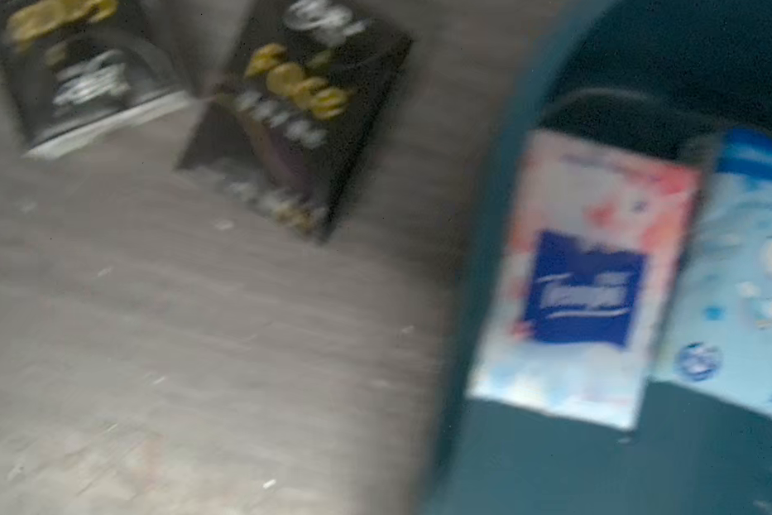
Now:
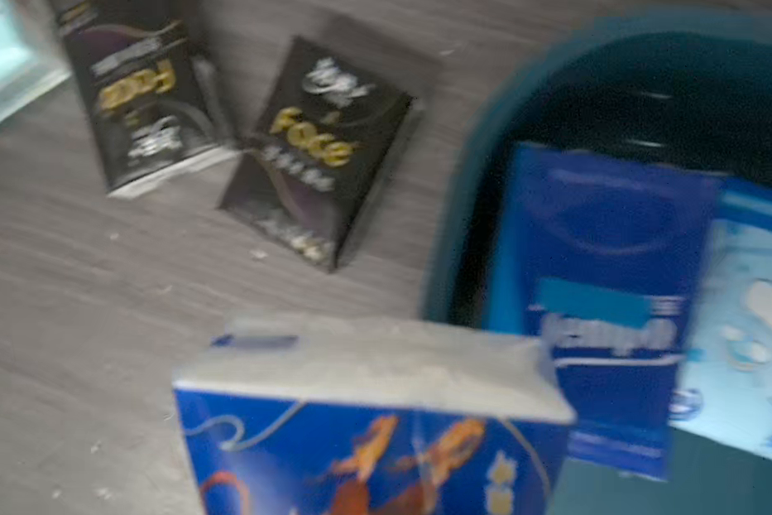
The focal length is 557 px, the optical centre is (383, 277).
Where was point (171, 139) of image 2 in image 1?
[114, 81]
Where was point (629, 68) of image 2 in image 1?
[670, 9]
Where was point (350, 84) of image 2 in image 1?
[343, 19]
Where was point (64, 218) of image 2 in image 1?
out of view
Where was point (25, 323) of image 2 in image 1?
out of view
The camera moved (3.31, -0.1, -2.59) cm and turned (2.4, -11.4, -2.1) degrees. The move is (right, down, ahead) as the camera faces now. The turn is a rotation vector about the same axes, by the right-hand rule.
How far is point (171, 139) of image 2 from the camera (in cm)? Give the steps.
In image 1: (114, 81)
Lens distortion: small, but non-square pixels can throw off triangulation
Estimated depth ≈ 19.4 cm
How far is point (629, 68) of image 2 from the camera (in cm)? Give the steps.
In image 1: (670, 9)
Lens distortion: small, but non-square pixels can throw off triangulation
Estimated depth ≈ 14.8 cm
